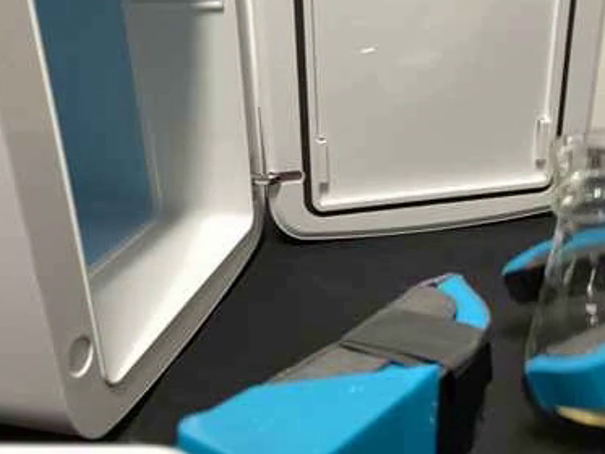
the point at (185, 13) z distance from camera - 0.490 meters
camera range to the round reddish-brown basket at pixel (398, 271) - No round reddish-brown basket visible
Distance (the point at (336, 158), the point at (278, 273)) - 0.098 meters
